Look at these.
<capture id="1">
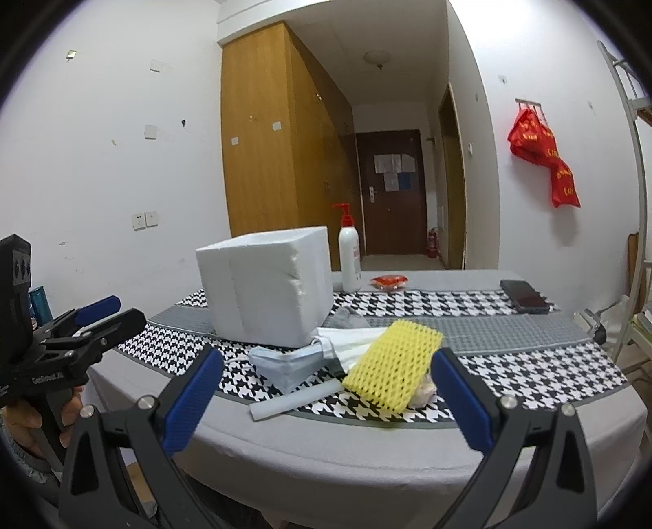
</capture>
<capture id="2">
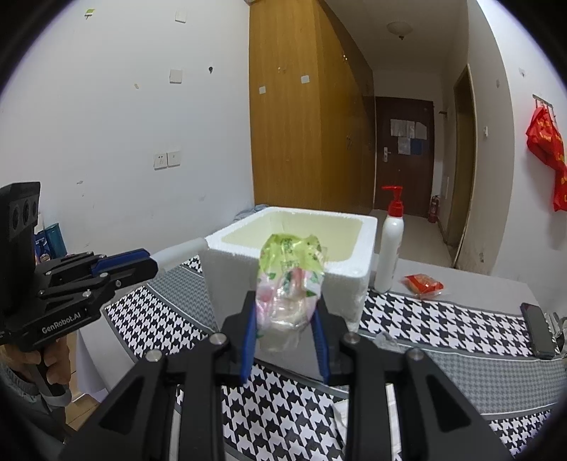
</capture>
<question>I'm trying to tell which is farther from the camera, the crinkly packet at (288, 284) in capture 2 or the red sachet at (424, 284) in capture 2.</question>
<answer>red sachet</answer>
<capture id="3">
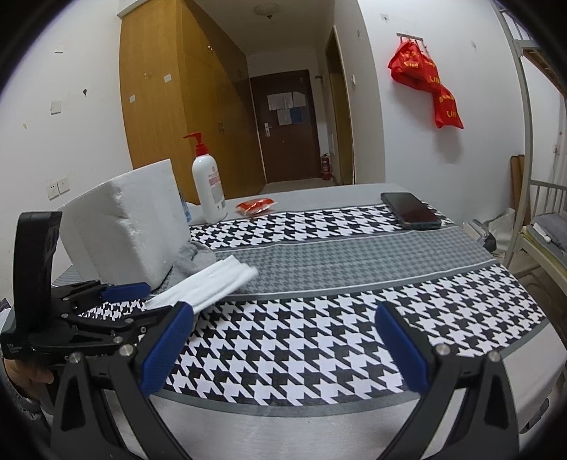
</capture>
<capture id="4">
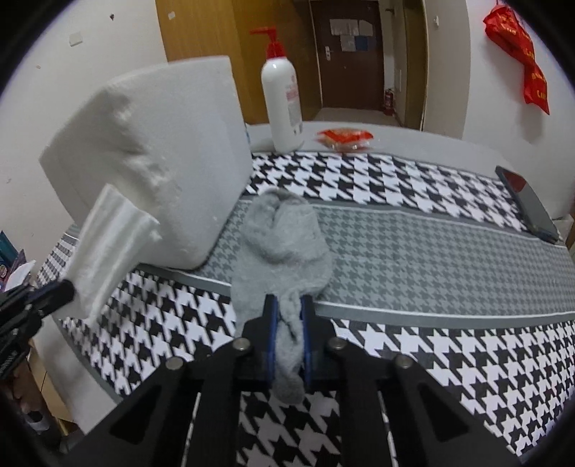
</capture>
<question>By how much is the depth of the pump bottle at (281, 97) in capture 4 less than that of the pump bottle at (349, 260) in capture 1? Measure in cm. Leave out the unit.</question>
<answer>29.1</answer>
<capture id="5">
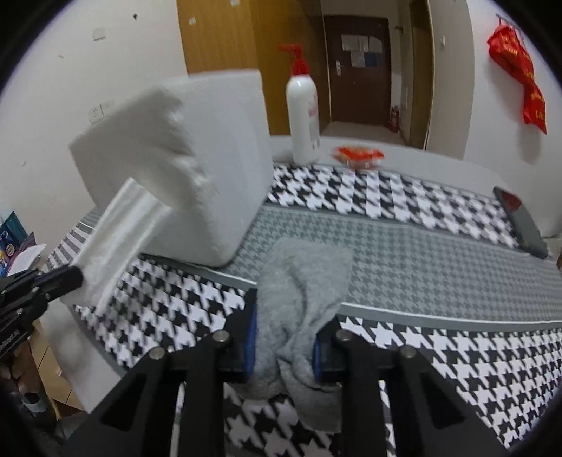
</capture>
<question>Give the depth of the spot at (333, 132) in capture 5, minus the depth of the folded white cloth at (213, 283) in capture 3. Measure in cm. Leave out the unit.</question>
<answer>253.8</answer>
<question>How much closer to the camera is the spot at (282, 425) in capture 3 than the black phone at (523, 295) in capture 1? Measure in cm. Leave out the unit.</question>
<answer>28.4</answer>
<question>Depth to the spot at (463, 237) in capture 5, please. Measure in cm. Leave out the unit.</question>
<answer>18.0</answer>
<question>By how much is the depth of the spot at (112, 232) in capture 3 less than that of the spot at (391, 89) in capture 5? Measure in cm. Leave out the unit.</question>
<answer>224.9</answer>
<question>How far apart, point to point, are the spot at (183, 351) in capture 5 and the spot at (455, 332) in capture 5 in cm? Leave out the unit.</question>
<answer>18.1</answer>
